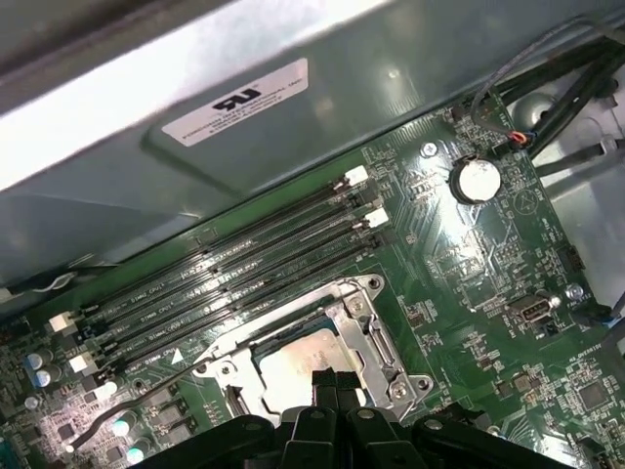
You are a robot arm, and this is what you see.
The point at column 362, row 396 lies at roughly 18 centimetres from the camera.
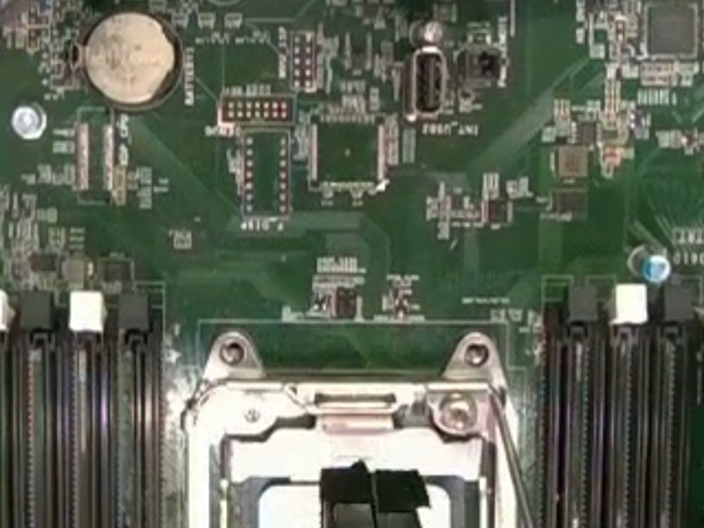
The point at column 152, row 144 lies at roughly 20 centimetres from the camera.
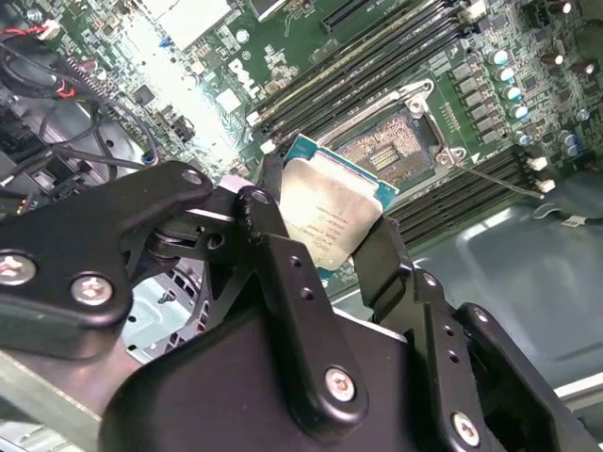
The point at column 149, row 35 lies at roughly 24 centimetres from the camera.
